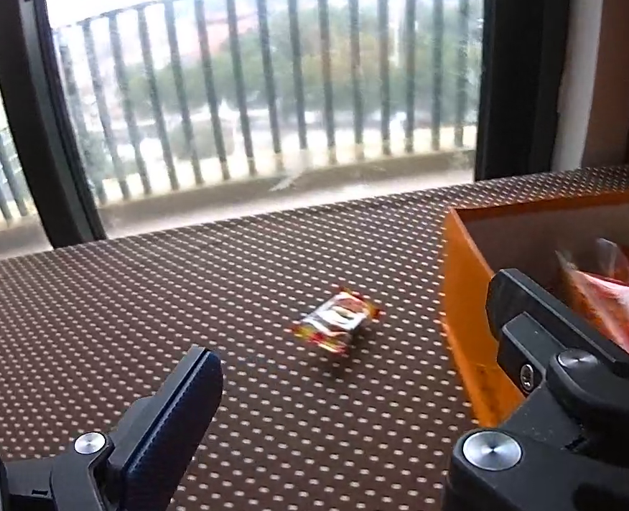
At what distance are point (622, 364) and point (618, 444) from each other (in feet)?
0.057

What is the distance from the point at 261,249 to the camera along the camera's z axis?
1.588ft

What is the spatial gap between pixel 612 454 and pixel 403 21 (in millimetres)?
682

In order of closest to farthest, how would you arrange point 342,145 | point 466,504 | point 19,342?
point 466,504 < point 19,342 < point 342,145

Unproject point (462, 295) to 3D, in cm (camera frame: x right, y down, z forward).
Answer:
(9.9, 2.8, 29.0)

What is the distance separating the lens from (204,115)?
65.9 centimetres

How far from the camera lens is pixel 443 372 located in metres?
0.322

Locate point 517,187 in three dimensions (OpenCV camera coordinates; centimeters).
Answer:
(25.7, -8.6, 52.5)

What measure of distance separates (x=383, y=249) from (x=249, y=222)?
0.560 feet

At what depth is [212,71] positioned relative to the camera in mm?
620

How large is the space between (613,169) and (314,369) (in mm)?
519

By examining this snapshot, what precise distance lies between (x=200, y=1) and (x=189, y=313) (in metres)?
0.438

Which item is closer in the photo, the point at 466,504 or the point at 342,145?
the point at 466,504

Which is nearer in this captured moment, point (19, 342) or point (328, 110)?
point (19, 342)

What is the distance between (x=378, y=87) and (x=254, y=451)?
576 mm

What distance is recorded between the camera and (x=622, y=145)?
0.574 meters

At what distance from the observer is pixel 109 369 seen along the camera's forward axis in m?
0.367

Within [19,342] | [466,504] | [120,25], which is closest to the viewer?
[466,504]

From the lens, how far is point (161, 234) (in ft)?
1.765

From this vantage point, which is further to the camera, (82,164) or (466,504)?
(82,164)

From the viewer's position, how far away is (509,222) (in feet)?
0.966

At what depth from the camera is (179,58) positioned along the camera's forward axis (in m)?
0.597

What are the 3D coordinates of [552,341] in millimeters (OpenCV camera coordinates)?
(53, 20, 89)
